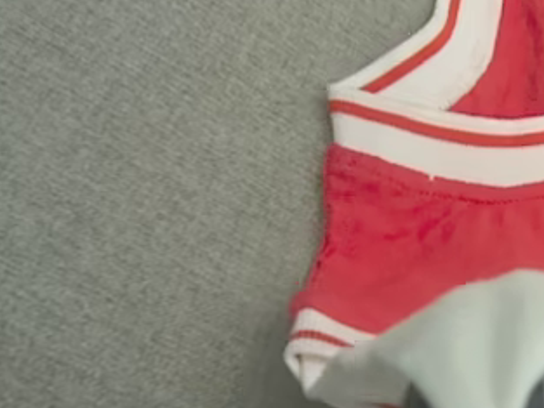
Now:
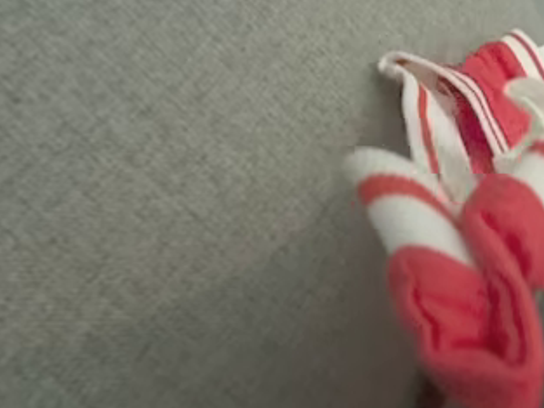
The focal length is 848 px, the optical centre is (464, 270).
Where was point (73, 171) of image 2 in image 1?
out of view
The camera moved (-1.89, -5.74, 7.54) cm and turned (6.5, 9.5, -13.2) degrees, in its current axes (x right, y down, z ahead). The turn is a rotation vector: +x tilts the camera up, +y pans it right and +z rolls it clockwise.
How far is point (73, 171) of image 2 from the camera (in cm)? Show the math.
In image 1: out of view, so can't triangulate
Depth ~ 14.6 cm
